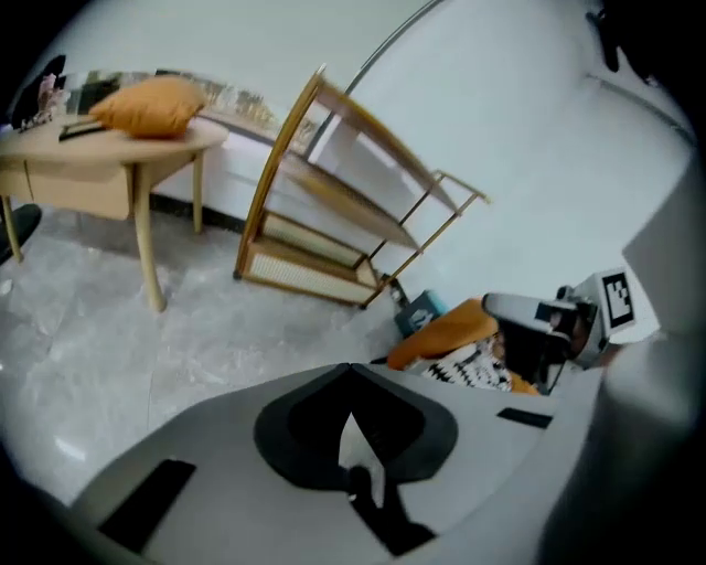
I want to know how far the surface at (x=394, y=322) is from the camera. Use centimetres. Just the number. 105.6
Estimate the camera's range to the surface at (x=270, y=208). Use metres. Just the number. 0.687
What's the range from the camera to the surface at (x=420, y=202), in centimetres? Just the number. 77.0
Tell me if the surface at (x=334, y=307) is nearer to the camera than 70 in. Yes.
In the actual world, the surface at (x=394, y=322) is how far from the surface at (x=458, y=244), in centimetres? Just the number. 69.4
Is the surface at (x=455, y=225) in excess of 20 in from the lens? Yes.
